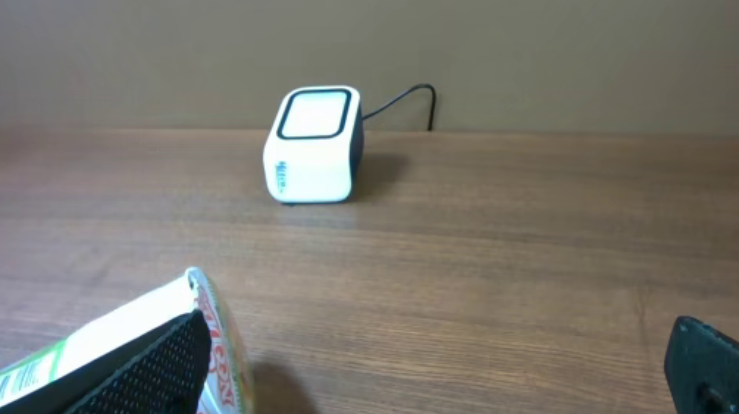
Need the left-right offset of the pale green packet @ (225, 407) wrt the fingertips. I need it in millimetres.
That's 103 mm to the left.

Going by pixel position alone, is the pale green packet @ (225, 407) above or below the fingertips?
In the picture, the pale green packet @ (225, 407) is below the fingertips.

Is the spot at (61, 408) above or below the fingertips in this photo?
In the photo, the spot at (61, 408) is below the fingertips.

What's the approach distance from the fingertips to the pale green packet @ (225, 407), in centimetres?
About 8.6 cm, forward only.

